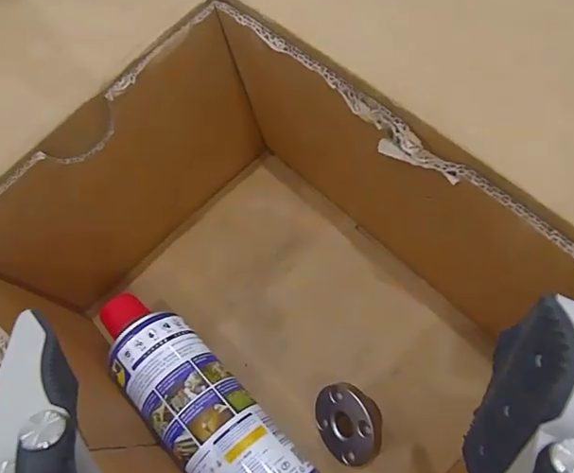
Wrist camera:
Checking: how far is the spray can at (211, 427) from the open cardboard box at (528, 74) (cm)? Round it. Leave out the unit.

26

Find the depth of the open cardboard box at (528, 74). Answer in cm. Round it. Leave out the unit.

21

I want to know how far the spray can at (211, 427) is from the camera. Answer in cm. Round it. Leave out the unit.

27

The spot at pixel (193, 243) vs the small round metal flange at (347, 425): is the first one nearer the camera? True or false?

false

